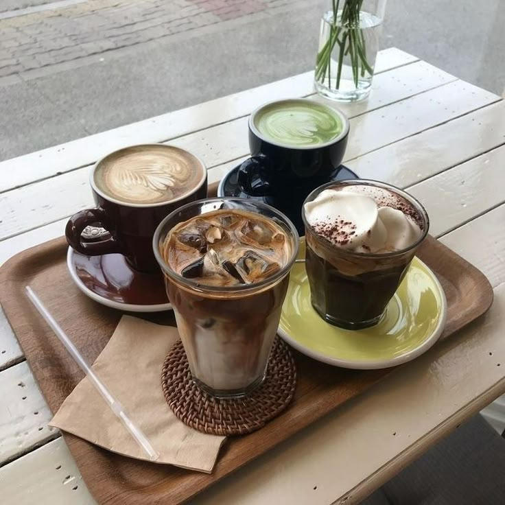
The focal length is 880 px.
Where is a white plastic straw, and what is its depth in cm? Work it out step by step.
Pixel: (93, 378)
Edges: (26, 286), (156, 459)
Apparent size = sqrt((156 - 26)^2 + (459 - 286)^2) = 216 px
Real size ≈ 16.2 cm
Distance = focal length * real size / apparent size = 880 * 16.2 / 216 = 66.0 cm
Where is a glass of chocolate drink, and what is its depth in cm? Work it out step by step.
Pixel: (227, 286)
Edges: (224, 198), (230, 396)
Apparent size = sqrt((230 - 224)^2 + (396 - 198)^2) = 198 px
Real size ≈ 14.2 cm
Distance = focal length * real size / apparent size = 880 * 14.2 / 198 = 63.1 cm
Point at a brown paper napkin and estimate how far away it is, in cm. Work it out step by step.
Pixel: (137, 399)
Edges: (101, 351), (207, 472)
Apparent size = sqrt((207 - 101)^2 + (472 - 351)^2) = 161 px
Real size ≈ 11.8 cm
Distance = focal length * real size / apparent size = 880 * 11.8 / 161 = 64.5 cm
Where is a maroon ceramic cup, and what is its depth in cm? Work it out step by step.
Pixel: (131, 213)
Edges: (80, 252), (189, 152)
Apparent size = sqrt((189 - 80)^2 + (252 - 152)^2) = 148 px
Real size ≈ 12.1 cm
Distance = focal length * real size / apparent size = 880 * 12.1 / 148 = 71.9 cm
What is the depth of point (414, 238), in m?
0.65
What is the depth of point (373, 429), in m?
0.64
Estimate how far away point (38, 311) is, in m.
0.72
